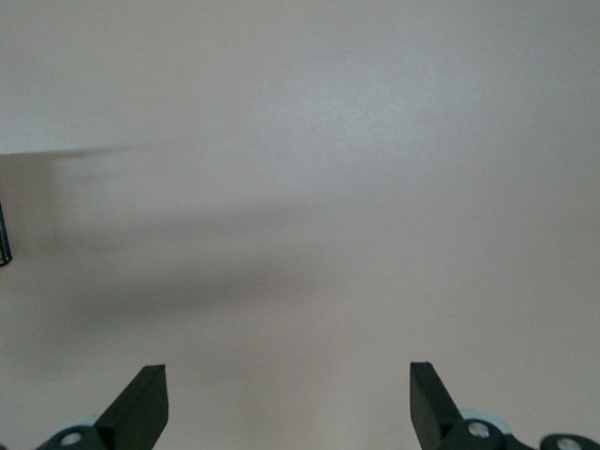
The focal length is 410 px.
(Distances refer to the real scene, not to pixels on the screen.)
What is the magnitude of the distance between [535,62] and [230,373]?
650 mm

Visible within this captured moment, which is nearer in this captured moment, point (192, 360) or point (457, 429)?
point (457, 429)

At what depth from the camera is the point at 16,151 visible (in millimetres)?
599

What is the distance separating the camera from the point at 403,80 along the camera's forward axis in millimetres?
577

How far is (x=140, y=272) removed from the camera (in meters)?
0.627

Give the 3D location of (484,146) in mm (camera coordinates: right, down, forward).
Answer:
(270, -115, 591)

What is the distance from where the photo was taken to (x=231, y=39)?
0.571 m

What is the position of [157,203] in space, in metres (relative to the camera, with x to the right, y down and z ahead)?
(-0.208, -0.032, 0.609)

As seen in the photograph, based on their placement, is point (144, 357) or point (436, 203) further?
point (144, 357)

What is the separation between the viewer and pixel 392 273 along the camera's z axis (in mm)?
623

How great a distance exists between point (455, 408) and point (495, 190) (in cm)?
55.5

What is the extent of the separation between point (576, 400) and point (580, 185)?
35.4cm

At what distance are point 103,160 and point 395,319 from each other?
0.494 meters

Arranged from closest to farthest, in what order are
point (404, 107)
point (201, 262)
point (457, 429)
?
point (457, 429) < point (404, 107) < point (201, 262)

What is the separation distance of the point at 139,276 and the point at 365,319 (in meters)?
0.349

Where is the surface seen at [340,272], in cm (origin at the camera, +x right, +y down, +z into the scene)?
(6.1, 7.1, 62.4)

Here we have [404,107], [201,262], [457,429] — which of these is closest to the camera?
[457,429]

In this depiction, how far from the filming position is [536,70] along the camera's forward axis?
22.51 inches

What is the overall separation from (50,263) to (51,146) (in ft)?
0.569

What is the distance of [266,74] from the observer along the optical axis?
22.75 inches

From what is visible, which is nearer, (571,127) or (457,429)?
(457,429)

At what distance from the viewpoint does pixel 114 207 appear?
0.611 metres

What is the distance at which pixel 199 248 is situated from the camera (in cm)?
62.0
